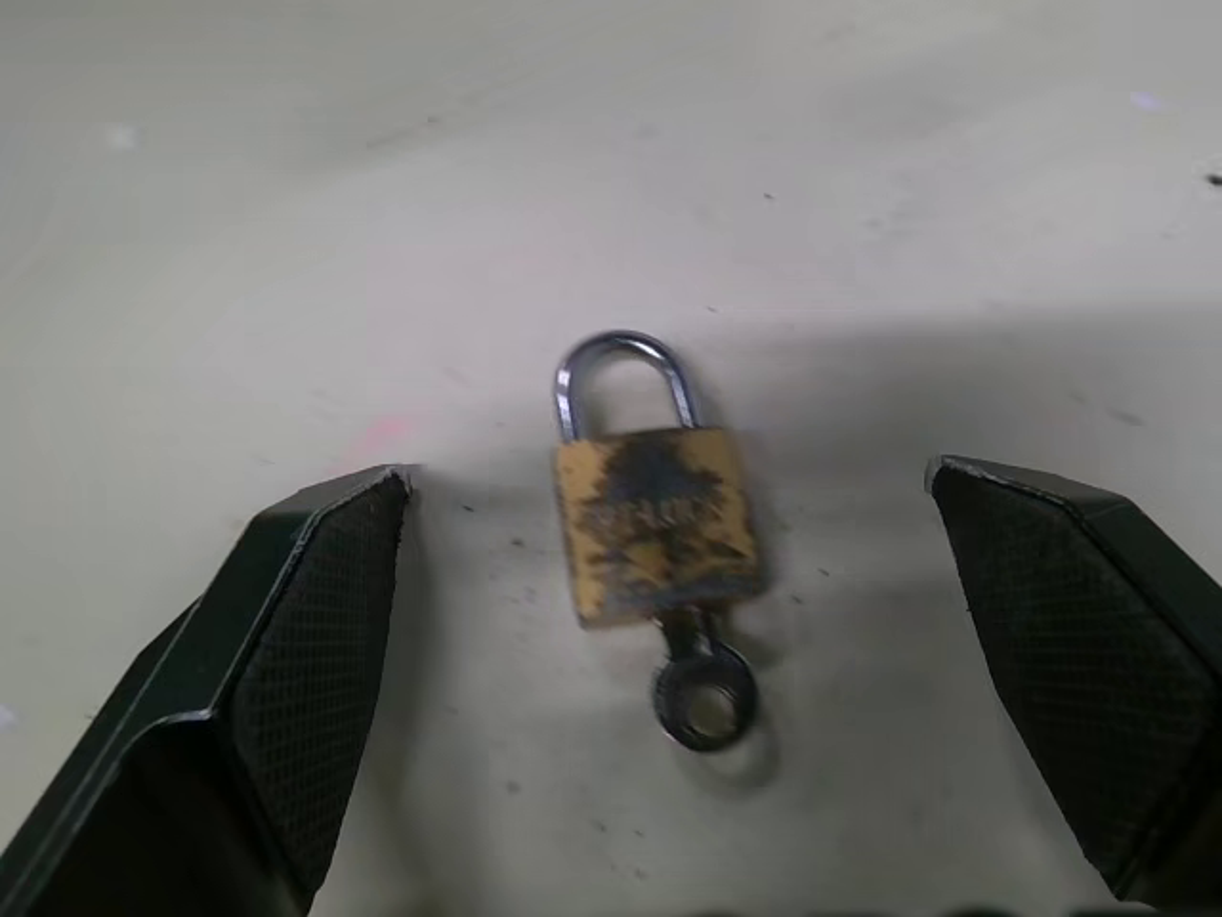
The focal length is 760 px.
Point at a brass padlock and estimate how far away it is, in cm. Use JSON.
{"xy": [655, 516], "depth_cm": 9.1}
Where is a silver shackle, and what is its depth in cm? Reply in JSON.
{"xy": [579, 362], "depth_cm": 10.7}
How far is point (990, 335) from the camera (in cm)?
11.5
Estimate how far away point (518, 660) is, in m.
0.093
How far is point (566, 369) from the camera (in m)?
0.106
